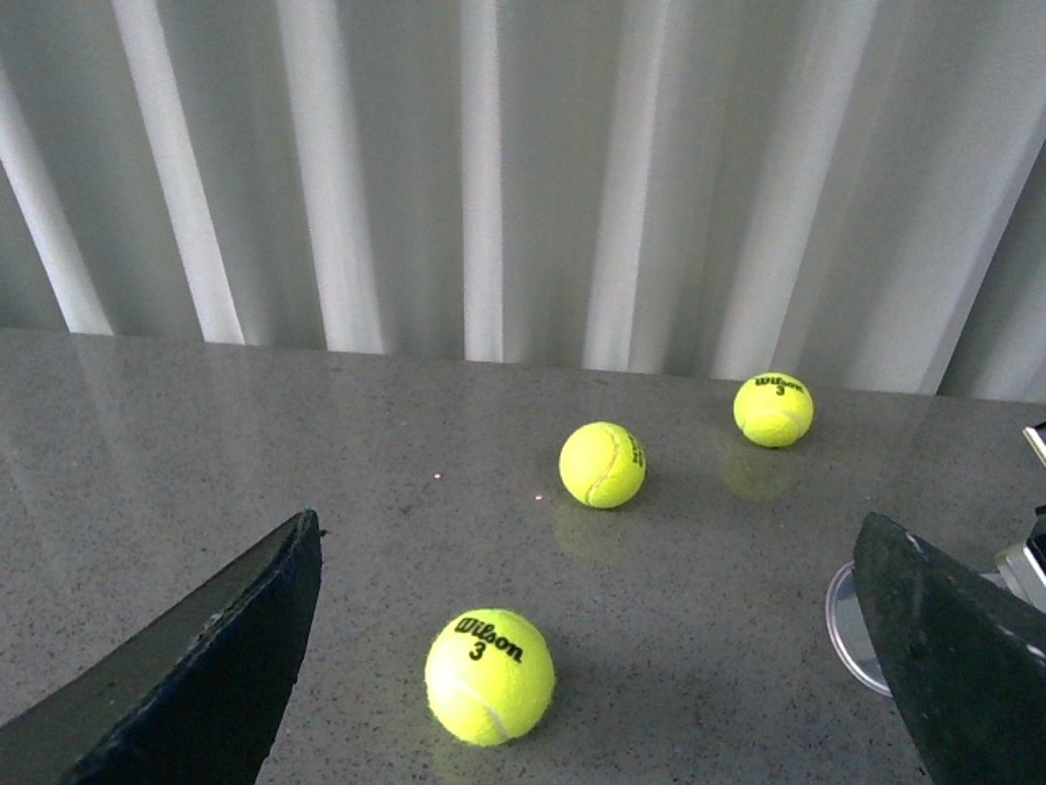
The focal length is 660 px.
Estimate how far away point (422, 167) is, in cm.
63.4
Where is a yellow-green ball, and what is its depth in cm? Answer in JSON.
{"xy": [772, 404], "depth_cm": 58.2}
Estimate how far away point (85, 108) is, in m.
0.62
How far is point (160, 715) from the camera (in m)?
0.06
